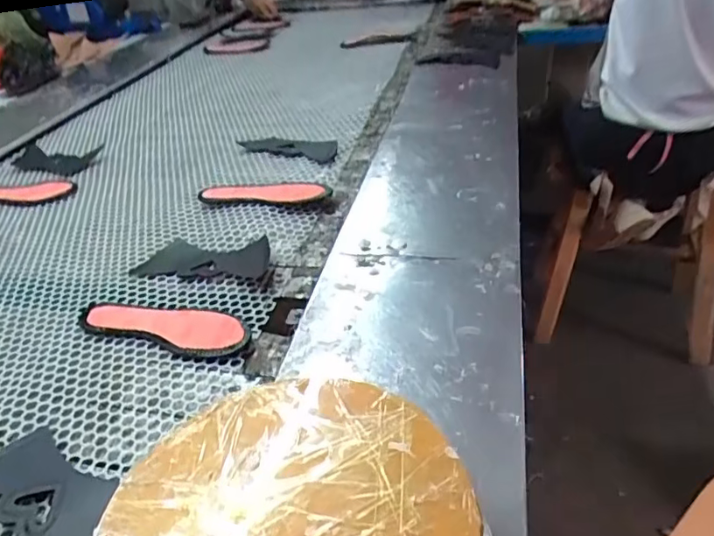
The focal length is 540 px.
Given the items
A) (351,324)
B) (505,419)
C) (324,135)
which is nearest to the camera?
(505,419)

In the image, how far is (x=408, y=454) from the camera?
375mm

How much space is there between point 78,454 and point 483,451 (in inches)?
15.16

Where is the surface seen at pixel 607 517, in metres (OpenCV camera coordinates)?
(0.521, 0.519, 1.149)

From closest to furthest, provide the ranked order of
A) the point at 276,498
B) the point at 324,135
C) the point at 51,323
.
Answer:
the point at 276,498 → the point at 51,323 → the point at 324,135

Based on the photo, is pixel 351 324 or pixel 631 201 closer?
pixel 351 324

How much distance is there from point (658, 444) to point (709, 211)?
546mm

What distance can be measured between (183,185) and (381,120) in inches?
17.39

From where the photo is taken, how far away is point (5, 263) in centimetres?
81.6

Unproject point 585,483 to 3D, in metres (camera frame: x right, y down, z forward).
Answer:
(0.499, 0.472, 1.205)

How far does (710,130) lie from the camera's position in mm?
1134

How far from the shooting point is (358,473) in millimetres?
366

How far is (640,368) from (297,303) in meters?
1.099

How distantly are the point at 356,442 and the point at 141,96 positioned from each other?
1.444m

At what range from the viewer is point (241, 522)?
0.347m

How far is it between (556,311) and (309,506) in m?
1.287

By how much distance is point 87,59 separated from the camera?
1726 mm

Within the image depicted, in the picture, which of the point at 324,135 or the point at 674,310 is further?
the point at 674,310

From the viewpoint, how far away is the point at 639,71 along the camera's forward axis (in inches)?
41.05

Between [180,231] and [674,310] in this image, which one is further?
[674,310]

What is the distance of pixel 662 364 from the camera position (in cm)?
145.8

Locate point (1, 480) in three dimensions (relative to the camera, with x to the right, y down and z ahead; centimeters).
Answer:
(-33.6, 20.0, 49.6)

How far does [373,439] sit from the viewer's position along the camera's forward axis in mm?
388
